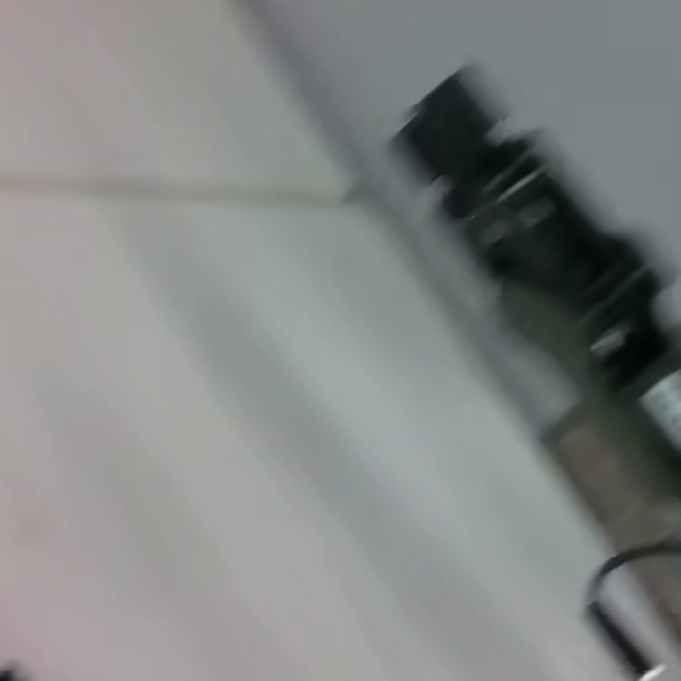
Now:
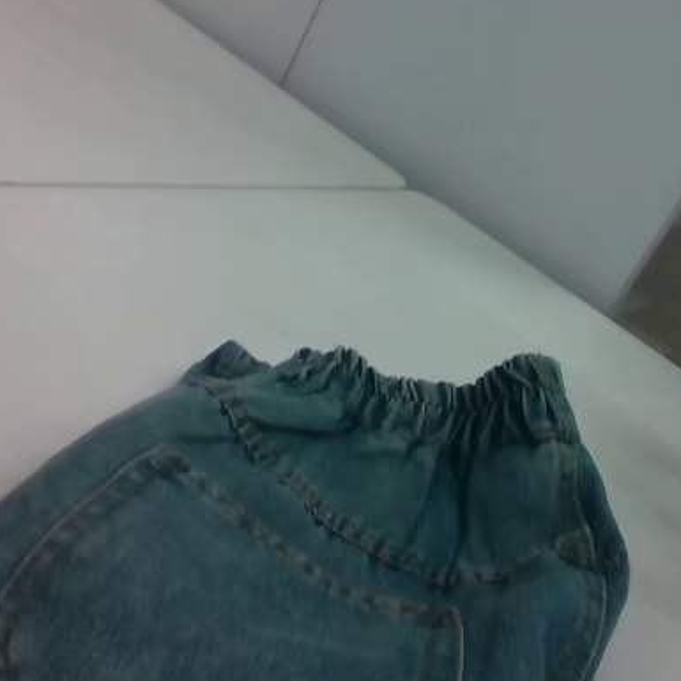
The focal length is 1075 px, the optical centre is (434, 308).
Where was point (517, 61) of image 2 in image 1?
[549, 59]
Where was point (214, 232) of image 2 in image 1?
[13, 265]
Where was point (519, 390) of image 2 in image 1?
out of view
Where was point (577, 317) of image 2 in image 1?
[522, 428]
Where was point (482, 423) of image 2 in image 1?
out of view
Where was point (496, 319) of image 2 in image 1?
[411, 442]
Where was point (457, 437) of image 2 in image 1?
out of view
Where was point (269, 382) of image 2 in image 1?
out of view
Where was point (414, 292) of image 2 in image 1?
[307, 392]
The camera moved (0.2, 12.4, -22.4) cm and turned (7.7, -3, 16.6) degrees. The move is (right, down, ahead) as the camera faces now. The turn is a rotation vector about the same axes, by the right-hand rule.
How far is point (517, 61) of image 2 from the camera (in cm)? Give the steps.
In image 1: (549, 59)
Lens distortion: small
Corrected for the turn = (549, 59) rotated by (-7.7, 3, -16.6) degrees = (548, 175)
Shift in y = 175 - 61 = 114 px
Pixels from centre = 175 - 308 = -133 px
Depth = (focal length × move down - pixels from centre × move ahead) / shift = (1075 × 12.4 - (-133) × (-22.4)) / 114 = (13330 - 2979.2) / 114 = 10350.8 / 114 = 90.8 cm
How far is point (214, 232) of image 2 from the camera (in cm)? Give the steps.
In image 1: (13, 265)
Lens distortion: small
Corrected for the turn = (13, 265) rotated by (-7.7, 3, -16.6) degrees = (98, 521)
Shift in y = 521 - 232 = 289 px
Pixels from centre = 521 - 308 = 213 px
Depth = (focal length × move down - pixels from centre × move ahead) / shift = (1075 × 12.4 - 213 × (-22.4)) / 289 = (13330 - (-4771.2)) / 289 = 18101.2 / 289 = 62.6 cm
